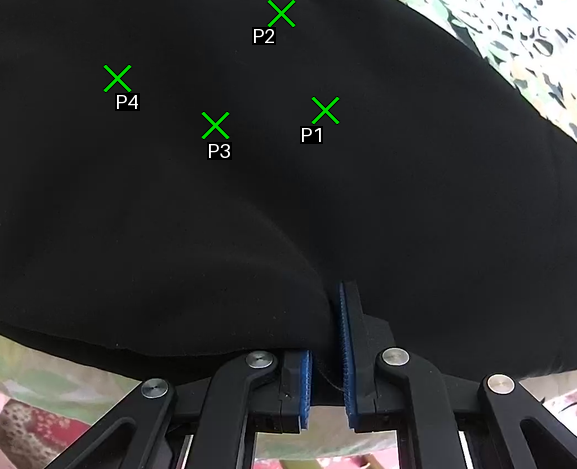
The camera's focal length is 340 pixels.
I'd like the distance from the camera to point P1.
14.2 centimeters

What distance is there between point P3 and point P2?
7.4 centimeters

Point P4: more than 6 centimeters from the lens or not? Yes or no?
yes

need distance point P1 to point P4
9.3 centimeters

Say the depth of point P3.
12.6 centimeters

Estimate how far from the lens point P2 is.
14.5 centimeters

